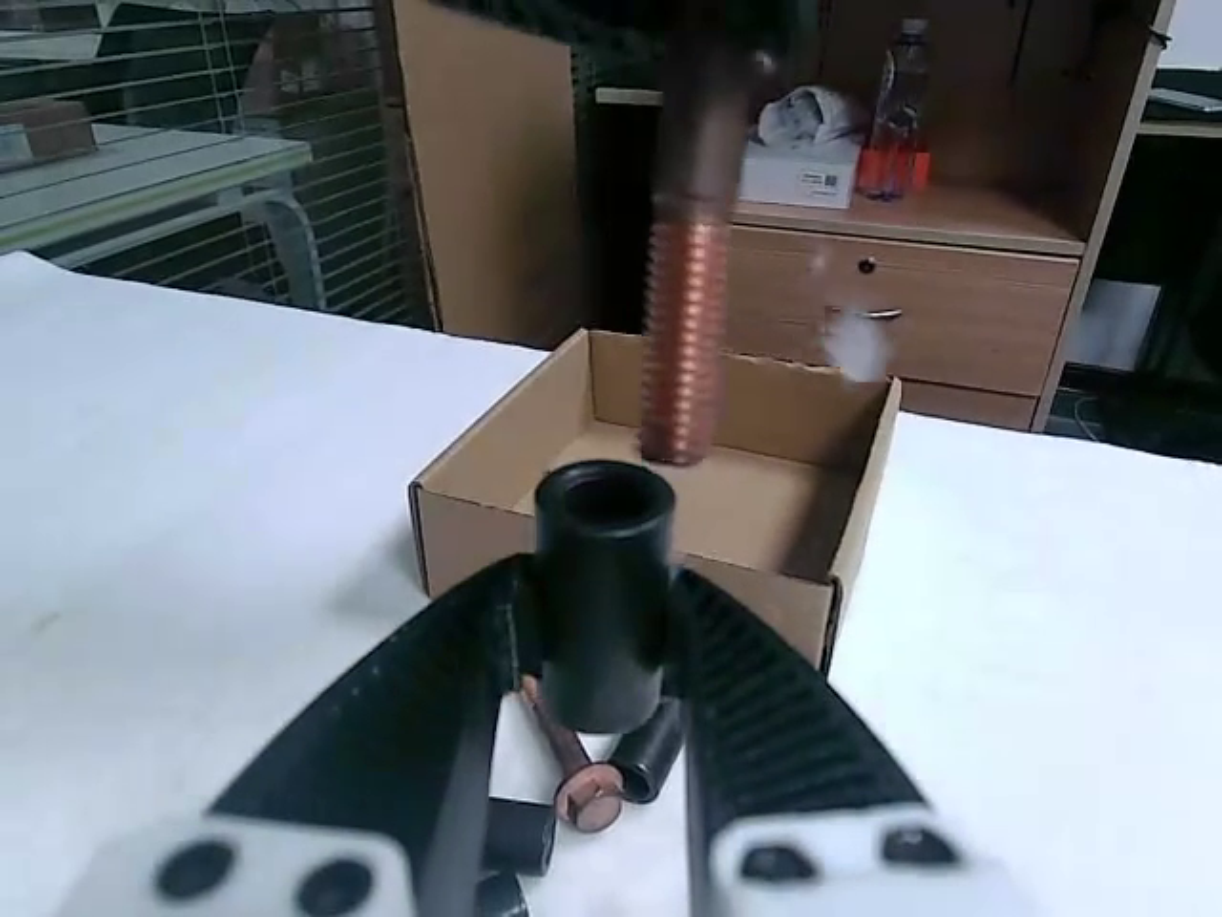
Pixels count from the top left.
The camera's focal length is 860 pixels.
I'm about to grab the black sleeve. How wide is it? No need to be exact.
2cm

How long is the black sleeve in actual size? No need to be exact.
4cm

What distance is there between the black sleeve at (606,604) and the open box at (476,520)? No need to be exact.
19cm

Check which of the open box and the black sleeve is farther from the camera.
The open box

